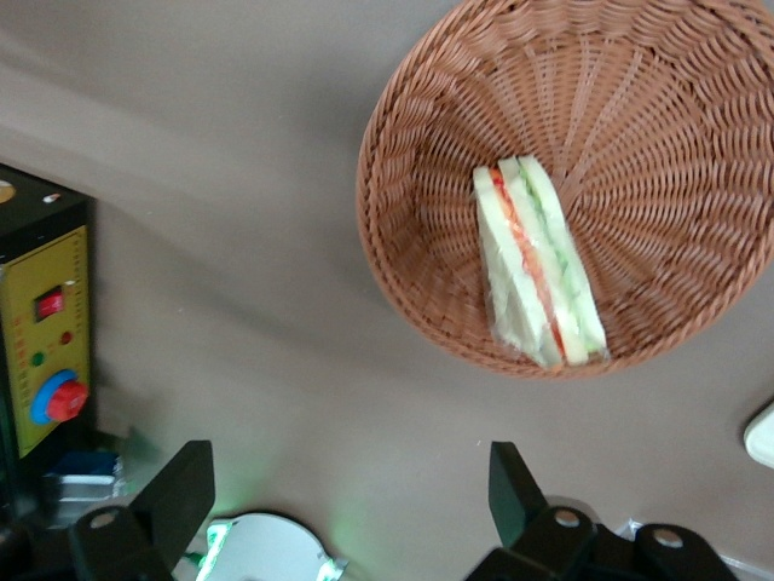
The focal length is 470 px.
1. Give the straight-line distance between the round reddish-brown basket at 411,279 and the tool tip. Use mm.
about 235 millimeters
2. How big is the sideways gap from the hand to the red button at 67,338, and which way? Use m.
0.309 meters left
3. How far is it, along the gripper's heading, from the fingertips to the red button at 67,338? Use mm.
about 302 millimeters
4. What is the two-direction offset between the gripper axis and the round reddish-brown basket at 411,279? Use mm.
31 millimeters right / 29 millimeters up
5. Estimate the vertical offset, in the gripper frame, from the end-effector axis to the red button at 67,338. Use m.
0.039 meters down
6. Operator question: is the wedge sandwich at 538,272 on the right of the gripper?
yes
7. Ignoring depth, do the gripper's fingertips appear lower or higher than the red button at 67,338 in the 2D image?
lower
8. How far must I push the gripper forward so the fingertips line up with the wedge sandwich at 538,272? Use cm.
about 15.2 centimeters
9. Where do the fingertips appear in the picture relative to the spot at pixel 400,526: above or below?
above
